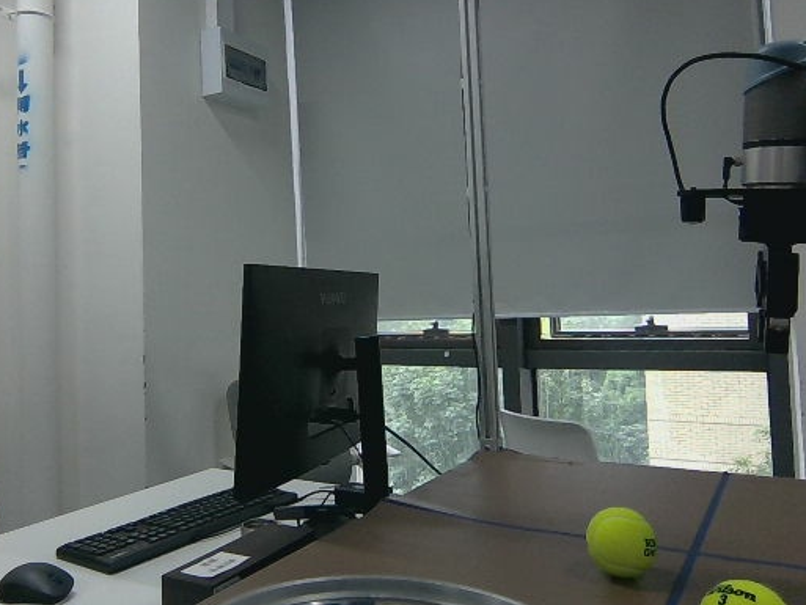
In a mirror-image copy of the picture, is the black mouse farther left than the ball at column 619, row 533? no
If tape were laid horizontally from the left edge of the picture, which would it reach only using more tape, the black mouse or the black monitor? the black monitor
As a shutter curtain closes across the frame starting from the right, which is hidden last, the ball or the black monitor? the black monitor
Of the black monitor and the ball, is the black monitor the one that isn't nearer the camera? yes
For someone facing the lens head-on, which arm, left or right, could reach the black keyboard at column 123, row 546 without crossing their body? right
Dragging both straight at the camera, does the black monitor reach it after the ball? yes
